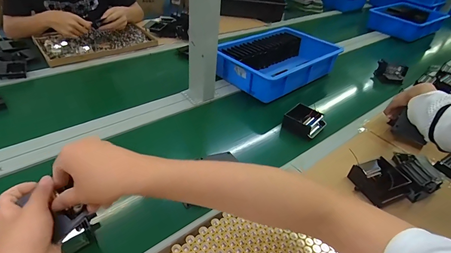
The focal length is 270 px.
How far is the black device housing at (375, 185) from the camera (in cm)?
58.3
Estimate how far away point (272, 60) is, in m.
0.901
